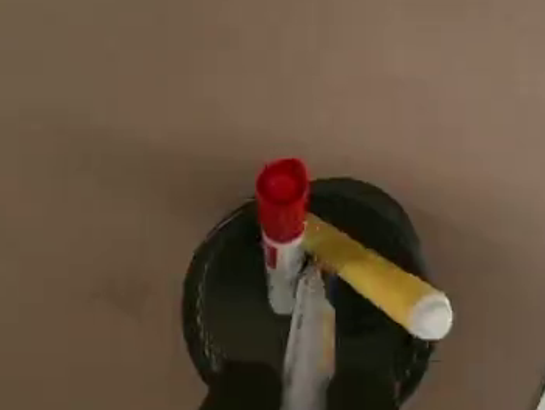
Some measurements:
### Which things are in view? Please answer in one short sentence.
A red-capped marker, a yellow cylinder with a white end, a pale elongated object and a dark round container are in view on a brown surface.

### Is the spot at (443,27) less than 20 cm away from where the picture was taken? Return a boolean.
False

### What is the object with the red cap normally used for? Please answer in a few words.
Writing or drawing

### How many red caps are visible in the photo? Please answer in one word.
One

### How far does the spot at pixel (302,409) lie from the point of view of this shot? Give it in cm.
12.7

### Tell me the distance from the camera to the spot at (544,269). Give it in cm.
27.6

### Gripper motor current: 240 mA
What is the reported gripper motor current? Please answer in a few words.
240 mA

